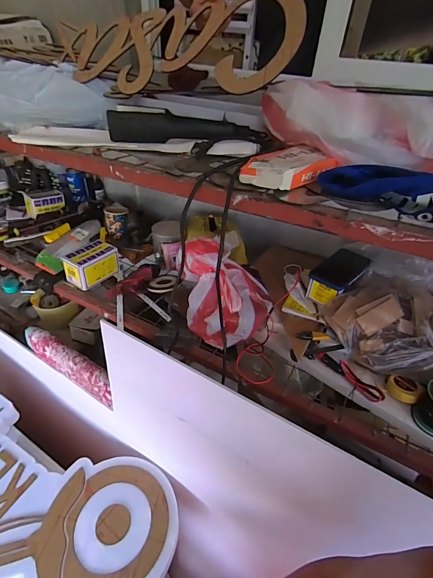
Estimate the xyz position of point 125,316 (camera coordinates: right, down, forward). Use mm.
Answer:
(-228, 70, 782)

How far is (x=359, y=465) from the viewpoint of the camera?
439 mm

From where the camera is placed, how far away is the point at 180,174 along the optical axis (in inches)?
18.97

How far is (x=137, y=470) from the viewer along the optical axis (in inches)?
29.74

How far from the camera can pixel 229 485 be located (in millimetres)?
648

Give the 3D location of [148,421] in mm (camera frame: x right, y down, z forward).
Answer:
(-157, 305, 717)

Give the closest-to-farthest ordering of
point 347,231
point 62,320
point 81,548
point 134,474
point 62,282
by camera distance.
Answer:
point 347,231
point 81,548
point 134,474
point 62,282
point 62,320

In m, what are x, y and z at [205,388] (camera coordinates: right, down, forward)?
(-0.019, 0.175, 0.547)

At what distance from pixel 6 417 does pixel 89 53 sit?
94.4 cm

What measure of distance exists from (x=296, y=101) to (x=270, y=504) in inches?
27.79

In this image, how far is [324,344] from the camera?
2.182ft

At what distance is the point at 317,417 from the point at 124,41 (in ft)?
2.881

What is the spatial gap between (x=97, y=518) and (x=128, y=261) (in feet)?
2.198

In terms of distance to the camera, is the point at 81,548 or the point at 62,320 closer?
the point at 81,548

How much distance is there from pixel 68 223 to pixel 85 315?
0.353 metres

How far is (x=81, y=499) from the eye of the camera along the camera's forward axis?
708 mm

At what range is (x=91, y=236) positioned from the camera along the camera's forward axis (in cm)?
98.9

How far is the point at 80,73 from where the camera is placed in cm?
68.8

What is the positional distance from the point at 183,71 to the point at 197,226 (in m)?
0.418

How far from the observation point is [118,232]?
3.252 ft

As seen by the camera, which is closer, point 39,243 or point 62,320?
point 39,243

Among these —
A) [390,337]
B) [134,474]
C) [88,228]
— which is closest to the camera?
[390,337]
